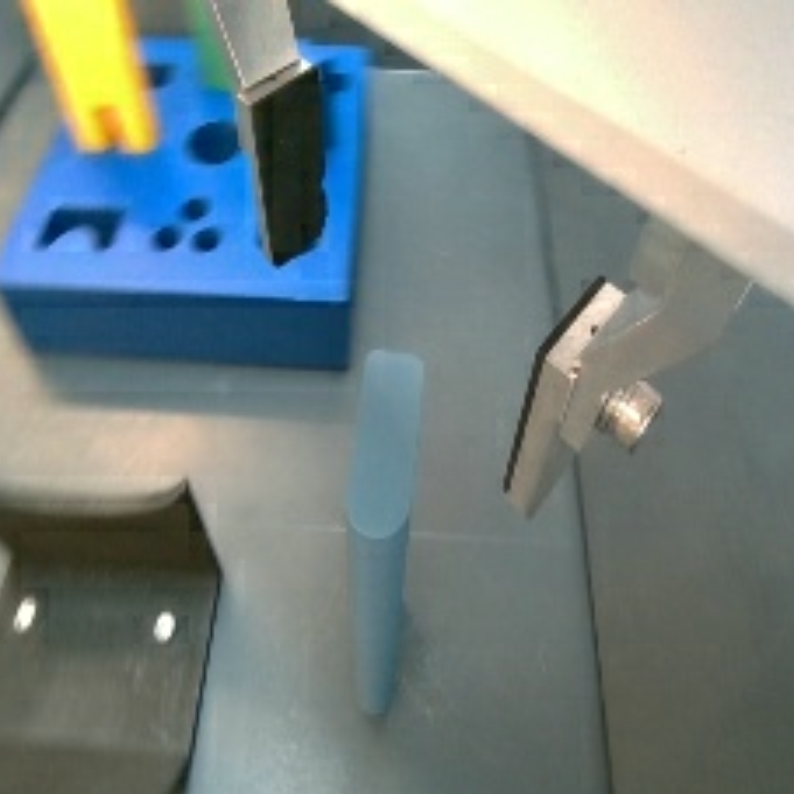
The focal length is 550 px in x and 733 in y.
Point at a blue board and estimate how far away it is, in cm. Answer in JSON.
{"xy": [159, 253], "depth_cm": 34.9}
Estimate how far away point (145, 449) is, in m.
0.346
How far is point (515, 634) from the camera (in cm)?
29.7
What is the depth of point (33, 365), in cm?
37.4
